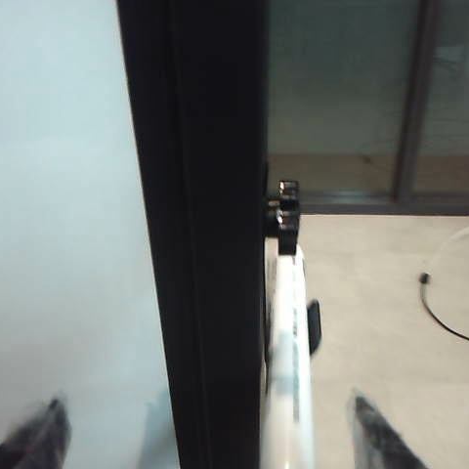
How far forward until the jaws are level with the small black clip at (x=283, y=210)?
2.4 in
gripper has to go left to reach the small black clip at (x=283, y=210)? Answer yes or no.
no
